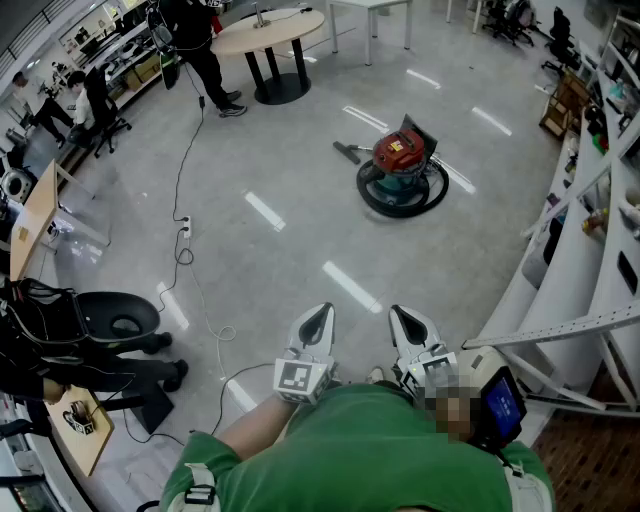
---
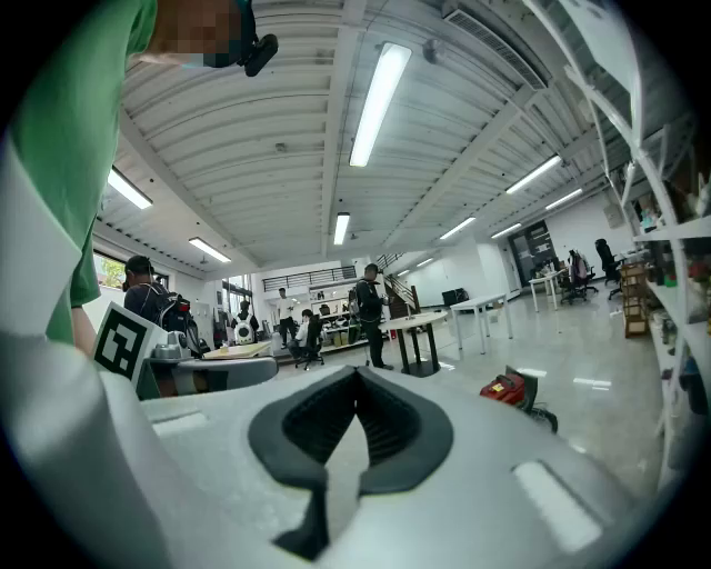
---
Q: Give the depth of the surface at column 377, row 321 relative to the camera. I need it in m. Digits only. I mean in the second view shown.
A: 2.33
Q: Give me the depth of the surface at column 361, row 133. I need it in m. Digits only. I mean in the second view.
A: 1.22
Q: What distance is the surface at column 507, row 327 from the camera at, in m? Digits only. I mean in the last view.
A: 2.72
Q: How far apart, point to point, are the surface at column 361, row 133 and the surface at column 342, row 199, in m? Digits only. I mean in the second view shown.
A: 1.53
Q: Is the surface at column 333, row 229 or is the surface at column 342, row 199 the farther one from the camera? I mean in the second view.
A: surface at column 333, row 229
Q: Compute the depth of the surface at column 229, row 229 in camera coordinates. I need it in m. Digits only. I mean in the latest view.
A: 2.64
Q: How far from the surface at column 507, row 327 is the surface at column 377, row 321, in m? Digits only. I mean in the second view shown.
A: 2.84
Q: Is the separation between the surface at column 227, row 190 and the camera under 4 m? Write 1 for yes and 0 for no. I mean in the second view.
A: 1
